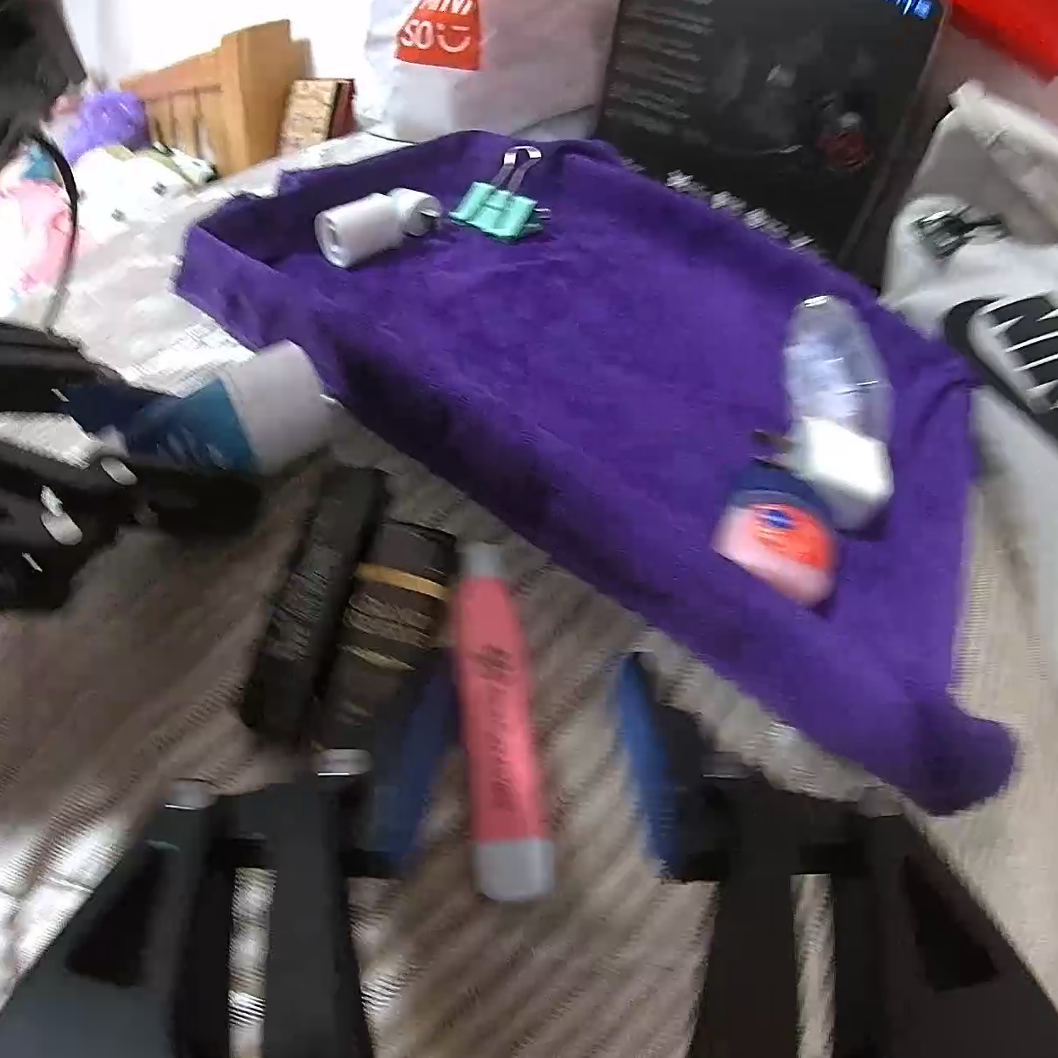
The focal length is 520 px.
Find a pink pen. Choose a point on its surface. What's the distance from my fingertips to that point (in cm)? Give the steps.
Where the fingertips would meet: pixel (540, 675), depth ≈ 12.9 cm
Pink pen: pixel (512, 848), depth ≈ 9.5 cm
Forward = object depth - fingertip depth = 9.5 - 12.9 = -3.4 cm
Right of the fingertips ≈ -0.6 cm
Down from the fingertips ≈ 3.0 cm
Straight-line distance = √(forward² + right² + down²) = √((-3.4)² + (-0.6)² + 3.0²) = 4.6 cm
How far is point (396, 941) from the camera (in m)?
0.087
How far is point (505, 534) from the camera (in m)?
0.148
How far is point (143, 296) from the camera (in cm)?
20.5
